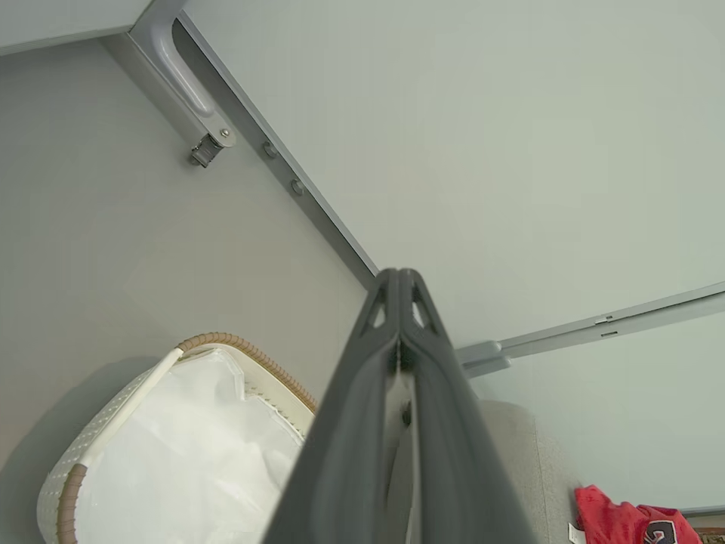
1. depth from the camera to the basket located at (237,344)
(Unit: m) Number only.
0.439
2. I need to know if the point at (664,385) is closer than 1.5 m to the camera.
Yep.
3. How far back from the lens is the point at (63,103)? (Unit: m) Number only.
0.547
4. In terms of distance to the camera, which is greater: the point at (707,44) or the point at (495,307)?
point at (495,307)
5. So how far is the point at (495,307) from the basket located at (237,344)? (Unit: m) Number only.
0.647
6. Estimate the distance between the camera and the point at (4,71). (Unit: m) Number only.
0.497
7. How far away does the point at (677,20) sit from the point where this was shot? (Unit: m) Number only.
0.481
